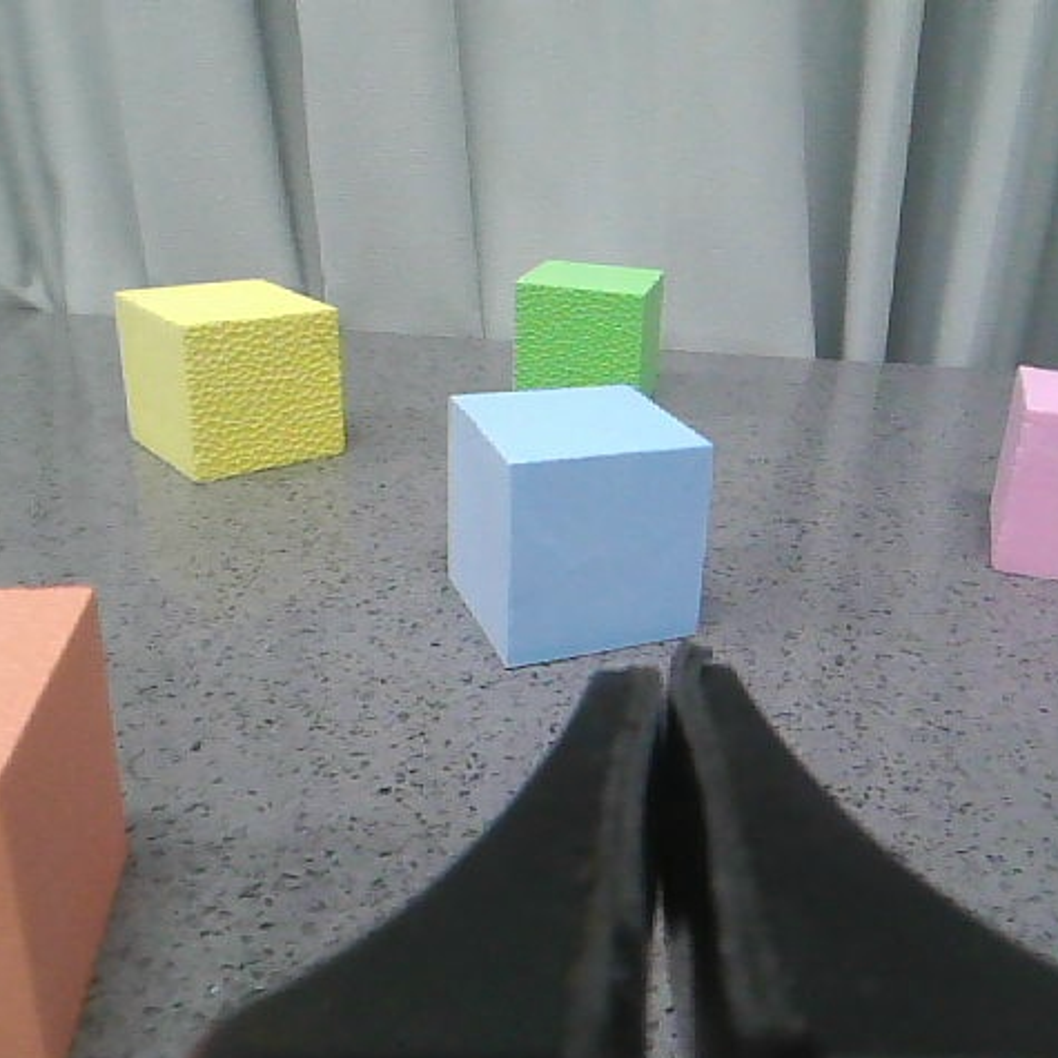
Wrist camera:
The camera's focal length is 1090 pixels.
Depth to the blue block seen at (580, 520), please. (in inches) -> Approximately 11.5 inches.
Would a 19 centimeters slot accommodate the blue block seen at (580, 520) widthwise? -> Yes.
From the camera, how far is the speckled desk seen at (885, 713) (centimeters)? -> Approximately 29.3 centimeters.
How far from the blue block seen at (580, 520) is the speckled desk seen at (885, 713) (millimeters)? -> Approximately 97 millimeters.
